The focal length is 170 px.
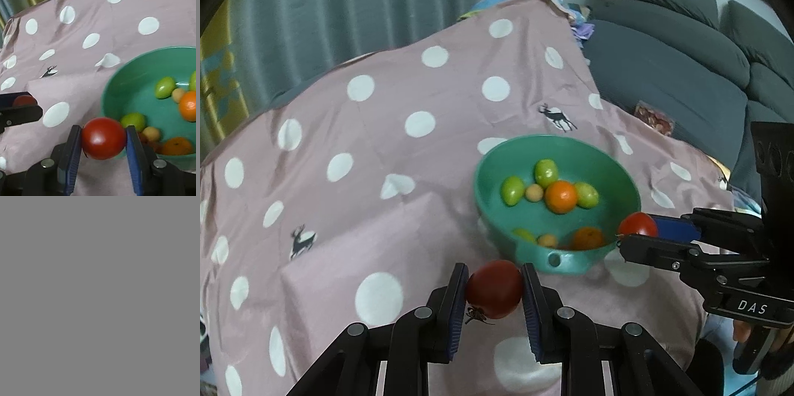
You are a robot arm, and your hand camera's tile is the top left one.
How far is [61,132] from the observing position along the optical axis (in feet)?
1.077

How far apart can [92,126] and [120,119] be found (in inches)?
6.13

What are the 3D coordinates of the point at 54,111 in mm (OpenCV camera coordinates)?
(-101, 31, 387)

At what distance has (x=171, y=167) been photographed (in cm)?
7.5

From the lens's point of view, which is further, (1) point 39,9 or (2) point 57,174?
(1) point 39,9

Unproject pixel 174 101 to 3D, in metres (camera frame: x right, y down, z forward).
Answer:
(0.132, 0.008, 0.280)

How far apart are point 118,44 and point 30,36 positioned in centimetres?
43.4

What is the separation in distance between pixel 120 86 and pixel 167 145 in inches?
4.86

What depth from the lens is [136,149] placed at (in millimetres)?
93

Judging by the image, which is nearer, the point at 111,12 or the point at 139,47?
the point at 139,47

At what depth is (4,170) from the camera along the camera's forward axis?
0.296 metres

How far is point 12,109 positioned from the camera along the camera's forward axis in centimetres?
14.7

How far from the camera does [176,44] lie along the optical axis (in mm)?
398

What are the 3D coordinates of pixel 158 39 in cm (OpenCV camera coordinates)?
(16.8, -16.2, 43.9)

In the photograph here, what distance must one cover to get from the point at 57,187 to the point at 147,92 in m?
0.269

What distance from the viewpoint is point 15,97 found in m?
0.179

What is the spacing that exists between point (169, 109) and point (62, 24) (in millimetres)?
544

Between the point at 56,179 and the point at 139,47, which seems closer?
the point at 56,179

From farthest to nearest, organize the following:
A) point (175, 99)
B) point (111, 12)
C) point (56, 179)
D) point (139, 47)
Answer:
point (111, 12)
point (139, 47)
point (175, 99)
point (56, 179)

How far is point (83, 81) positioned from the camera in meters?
0.391

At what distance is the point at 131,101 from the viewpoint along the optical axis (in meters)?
0.299

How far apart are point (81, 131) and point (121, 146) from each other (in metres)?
0.030

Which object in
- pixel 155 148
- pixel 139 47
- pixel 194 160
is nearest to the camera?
pixel 194 160
